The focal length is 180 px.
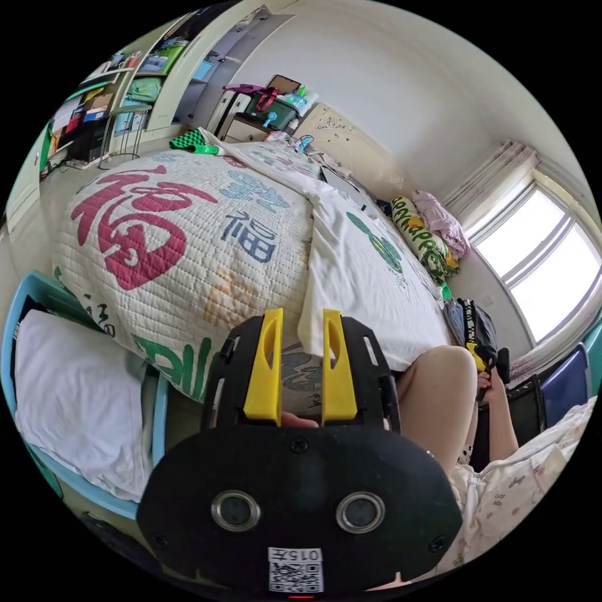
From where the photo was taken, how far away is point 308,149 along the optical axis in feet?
6.878

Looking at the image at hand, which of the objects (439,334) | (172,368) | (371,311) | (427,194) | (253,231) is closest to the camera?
(172,368)

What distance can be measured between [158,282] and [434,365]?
28.24 inches

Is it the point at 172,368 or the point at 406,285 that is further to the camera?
the point at 406,285

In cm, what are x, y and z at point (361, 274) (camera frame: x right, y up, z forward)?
(17.7, 9.6, 50.8)

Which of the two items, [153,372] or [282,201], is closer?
[153,372]

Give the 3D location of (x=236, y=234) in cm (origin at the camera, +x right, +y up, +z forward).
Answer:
(-13.1, 14.3, 31.8)

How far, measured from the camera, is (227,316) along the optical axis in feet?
0.971

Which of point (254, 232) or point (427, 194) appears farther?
point (427, 194)

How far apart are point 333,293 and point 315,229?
0.898ft

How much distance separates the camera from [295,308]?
345 mm

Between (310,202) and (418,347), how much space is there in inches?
28.15

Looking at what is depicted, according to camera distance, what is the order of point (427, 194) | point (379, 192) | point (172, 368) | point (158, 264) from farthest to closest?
point (379, 192), point (427, 194), point (172, 368), point (158, 264)

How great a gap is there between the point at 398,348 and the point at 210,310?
0.470 m

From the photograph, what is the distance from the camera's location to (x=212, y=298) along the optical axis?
278 mm

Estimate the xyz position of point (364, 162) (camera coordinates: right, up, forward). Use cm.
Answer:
(117.5, 274.6, 254.2)

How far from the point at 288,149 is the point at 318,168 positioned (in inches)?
18.51

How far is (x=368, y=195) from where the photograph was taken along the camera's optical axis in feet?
8.861

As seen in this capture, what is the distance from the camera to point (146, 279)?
0.728 ft

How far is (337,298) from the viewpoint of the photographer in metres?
0.382

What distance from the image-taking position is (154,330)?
0.816ft

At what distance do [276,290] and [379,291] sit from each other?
1.160 feet

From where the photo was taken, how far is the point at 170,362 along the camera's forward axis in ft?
0.916
